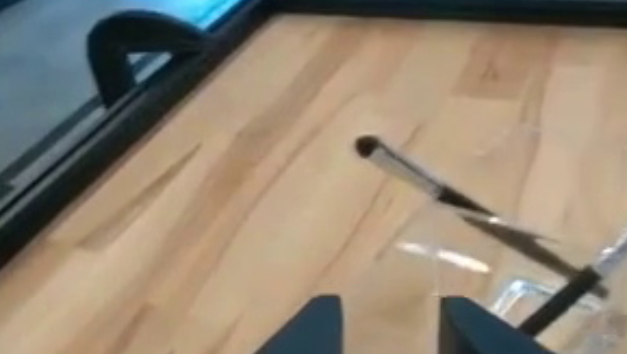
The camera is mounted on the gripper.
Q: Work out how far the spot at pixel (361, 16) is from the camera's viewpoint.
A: ~57 cm.
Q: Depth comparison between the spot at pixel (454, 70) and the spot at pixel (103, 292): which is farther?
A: The spot at pixel (454, 70).
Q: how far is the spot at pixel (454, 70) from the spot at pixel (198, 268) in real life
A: ~23 cm.
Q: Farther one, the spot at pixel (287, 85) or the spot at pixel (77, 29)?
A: The spot at pixel (77, 29).
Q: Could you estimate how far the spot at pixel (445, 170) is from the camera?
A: ~39 cm.
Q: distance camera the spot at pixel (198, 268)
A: ~35 cm.
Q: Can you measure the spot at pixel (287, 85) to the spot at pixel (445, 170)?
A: ~15 cm.
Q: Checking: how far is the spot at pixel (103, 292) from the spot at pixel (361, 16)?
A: ~32 cm.
